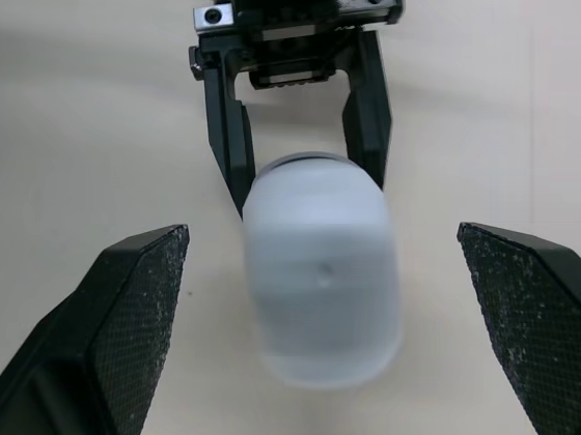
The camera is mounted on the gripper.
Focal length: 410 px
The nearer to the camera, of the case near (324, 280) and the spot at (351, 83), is the case near (324, 280).
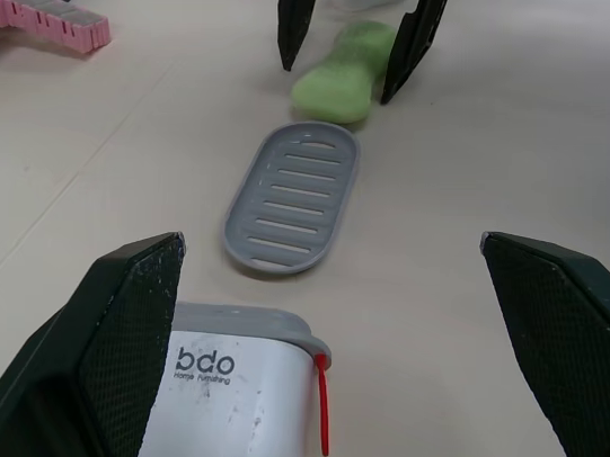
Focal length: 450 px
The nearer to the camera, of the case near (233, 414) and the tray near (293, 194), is the case.
